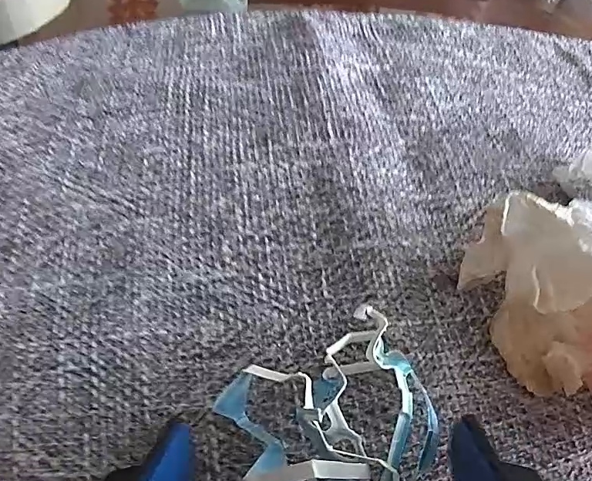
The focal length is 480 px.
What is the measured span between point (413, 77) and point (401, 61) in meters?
0.014

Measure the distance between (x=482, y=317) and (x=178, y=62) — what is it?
18.0 cm

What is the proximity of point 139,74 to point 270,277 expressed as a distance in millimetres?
129

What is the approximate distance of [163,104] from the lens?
0.655ft

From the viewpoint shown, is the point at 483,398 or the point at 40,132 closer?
the point at 483,398

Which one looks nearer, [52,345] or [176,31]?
[52,345]

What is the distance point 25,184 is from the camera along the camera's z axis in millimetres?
172

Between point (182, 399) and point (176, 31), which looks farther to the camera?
point (176, 31)

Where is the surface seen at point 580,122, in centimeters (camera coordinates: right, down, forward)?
(15.3, -7.0, 22.2)

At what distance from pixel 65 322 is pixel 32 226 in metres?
0.046

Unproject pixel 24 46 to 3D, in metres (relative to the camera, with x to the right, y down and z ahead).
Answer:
(-0.161, -0.120, 0.232)

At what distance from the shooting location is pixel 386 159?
0.186 meters

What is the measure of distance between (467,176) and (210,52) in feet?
0.458

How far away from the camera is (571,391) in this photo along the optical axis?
12.8cm

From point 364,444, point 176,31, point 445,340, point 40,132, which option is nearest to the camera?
point 364,444

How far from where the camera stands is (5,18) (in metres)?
0.274

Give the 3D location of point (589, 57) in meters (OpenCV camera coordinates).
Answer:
(0.200, -0.136, 0.269)

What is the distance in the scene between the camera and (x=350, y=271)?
0.156 m

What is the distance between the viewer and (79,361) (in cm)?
13.3

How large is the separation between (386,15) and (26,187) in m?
0.213

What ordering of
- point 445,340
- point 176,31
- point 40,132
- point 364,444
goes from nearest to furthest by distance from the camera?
point 364,444 < point 445,340 < point 40,132 < point 176,31

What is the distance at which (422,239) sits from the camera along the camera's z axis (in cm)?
16.6

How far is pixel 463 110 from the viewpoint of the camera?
21.2cm
